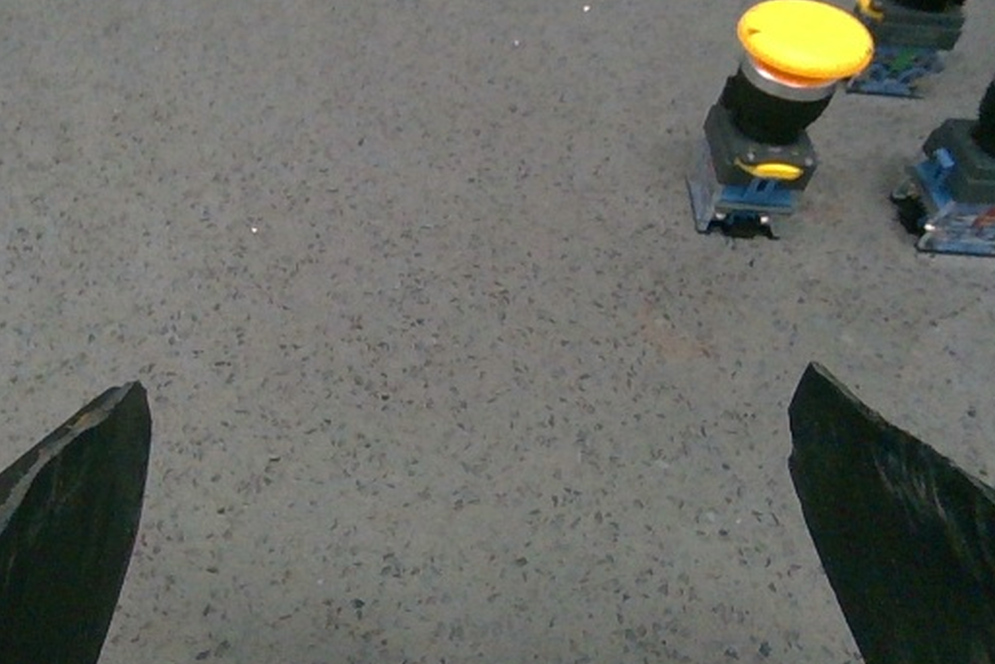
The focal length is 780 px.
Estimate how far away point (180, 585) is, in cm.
18.8
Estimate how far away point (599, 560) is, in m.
0.192
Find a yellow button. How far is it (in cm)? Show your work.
Position in the image: (806, 41)
Opposite edges: (742, 41), (872, 41)
Apparent span = 872 - 742 = 130 px
Physical span: about 3.8 cm
Distance = focal length * physical span / apparent span = 780 * 3.8 / 130 = 22.8 cm
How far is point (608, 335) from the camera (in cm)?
24.3
